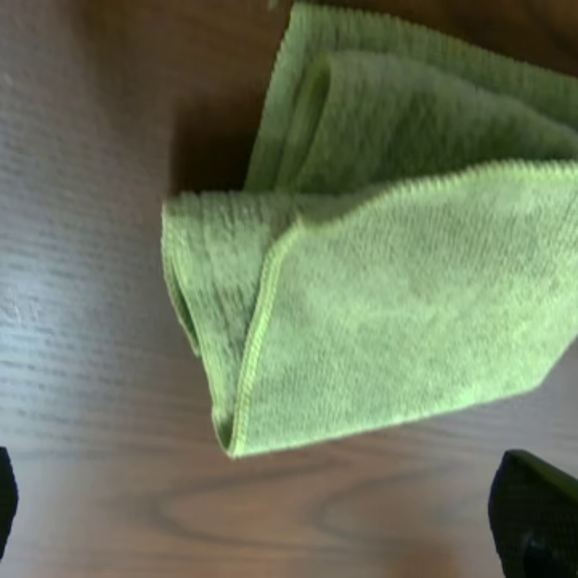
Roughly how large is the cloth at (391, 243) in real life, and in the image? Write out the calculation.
Actual size ≈ 15.8 cm
Edges: (253, 454), (512, 59)
Size in pixels = √((512 − 253)² + (454 − 59)²) = 472 px
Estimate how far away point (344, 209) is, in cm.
12.7
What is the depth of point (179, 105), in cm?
15.1
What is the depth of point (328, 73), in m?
0.135
